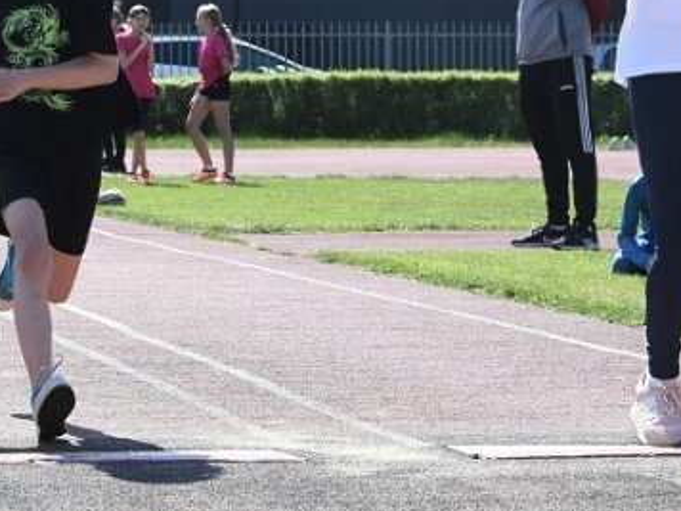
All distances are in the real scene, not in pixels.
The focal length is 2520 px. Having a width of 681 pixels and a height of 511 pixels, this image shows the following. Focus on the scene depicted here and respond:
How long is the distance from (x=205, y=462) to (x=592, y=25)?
364 inches

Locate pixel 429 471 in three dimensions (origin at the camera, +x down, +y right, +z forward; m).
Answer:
(0.60, 0.25, 7.05)

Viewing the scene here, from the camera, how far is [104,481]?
6.82 meters

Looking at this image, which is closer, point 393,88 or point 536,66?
point 536,66

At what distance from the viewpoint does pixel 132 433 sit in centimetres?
783

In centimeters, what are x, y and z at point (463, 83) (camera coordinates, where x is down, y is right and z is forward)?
(-290, 208, 4263)

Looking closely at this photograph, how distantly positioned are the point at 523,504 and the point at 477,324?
4.90 metres

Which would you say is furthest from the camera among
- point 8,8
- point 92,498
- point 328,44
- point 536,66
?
point 328,44

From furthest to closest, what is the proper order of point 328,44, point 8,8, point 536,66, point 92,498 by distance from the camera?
point 328,44 > point 536,66 > point 8,8 > point 92,498

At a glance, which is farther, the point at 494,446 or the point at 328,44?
the point at 328,44

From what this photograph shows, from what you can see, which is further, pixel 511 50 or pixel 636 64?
pixel 511 50

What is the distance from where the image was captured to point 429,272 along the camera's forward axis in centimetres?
1404

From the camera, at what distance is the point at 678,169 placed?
7.51 metres

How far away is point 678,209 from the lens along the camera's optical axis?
755cm

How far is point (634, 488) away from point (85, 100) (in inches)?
86.8

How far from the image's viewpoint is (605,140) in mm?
39618

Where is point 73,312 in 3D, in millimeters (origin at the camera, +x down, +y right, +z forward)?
(271, -1257, 11860)

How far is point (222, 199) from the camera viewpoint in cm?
2299

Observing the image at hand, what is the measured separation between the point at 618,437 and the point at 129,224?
11.7 metres

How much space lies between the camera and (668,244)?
25.0 feet

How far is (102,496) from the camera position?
6582mm

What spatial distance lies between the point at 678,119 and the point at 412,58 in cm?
4248

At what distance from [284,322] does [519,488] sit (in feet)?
15.8
